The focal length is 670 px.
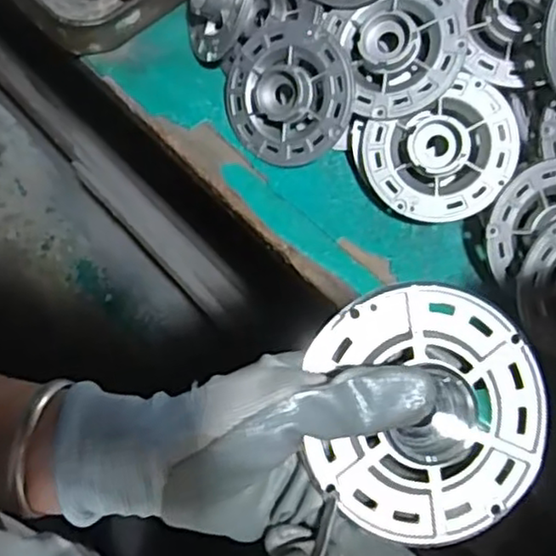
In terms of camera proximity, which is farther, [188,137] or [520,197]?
[188,137]

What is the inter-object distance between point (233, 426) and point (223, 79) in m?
0.393

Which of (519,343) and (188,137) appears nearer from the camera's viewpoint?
(519,343)

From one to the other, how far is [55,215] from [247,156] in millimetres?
816

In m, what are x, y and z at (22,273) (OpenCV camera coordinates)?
(-0.482, -0.009, 1.246)

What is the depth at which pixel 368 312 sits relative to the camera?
0.962 ft

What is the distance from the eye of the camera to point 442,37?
1.606 feet

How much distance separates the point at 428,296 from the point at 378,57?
0.264 m

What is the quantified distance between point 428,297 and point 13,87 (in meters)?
1.006

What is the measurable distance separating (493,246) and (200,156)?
24.5 cm

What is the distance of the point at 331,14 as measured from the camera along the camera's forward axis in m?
0.519

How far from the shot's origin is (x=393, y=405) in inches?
10.63

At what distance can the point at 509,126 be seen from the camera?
0.488m

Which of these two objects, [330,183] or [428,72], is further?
[330,183]

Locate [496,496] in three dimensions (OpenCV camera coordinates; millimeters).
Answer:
(95, 95, 300)

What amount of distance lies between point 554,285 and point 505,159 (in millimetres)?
97

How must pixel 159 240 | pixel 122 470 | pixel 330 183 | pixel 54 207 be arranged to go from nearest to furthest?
pixel 122 470, pixel 330 183, pixel 159 240, pixel 54 207

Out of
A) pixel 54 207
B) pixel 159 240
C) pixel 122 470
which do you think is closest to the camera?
pixel 122 470

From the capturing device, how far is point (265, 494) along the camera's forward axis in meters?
0.291

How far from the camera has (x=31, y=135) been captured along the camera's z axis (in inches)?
52.31

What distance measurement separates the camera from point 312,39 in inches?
19.93

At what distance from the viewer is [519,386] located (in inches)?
11.96

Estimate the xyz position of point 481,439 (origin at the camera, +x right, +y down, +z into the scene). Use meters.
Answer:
(0.089, 0.070, 0.297)
